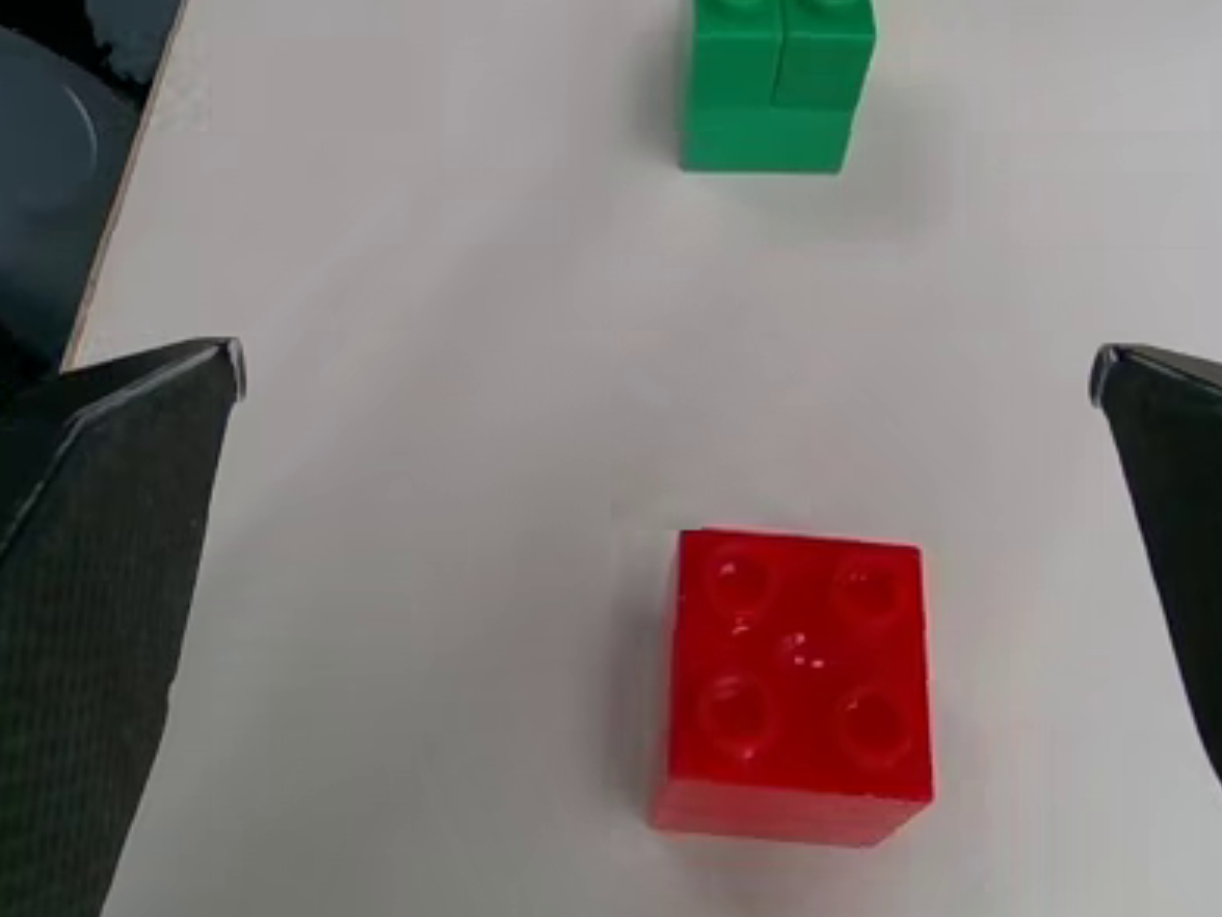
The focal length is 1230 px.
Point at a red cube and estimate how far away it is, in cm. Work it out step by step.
Pixel: (799, 681)
Opposite edges: (789, 839), (816, 538)
Apparent size = sqrt((816 - 789)^2 + (839 - 538)^2) = 302 px
True size ≈ 4.0 cm
Distance from the camera = focal length * true size / apparent size = 1230 * 4.0 / 302 = 16.3 cm
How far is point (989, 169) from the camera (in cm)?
23.7
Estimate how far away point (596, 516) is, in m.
0.198
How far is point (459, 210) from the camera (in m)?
0.232
